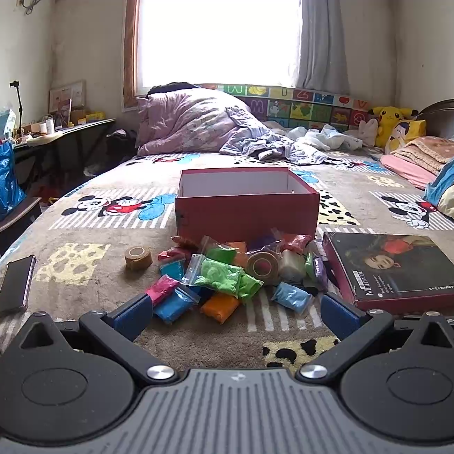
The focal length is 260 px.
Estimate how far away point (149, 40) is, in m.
1.568
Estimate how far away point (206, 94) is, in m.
1.476
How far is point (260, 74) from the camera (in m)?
1.723
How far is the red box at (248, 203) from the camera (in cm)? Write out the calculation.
Actual size ≈ 27.4 cm
Opposite edges: (175, 205), (318, 203)
Size in pixels = √((318 − 175)² + (205 − 203)²) = 143 px
Distance = focal length × actual size ÷ size in pixels = 260 × 27.4 ÷ 143 = 49.8 cm
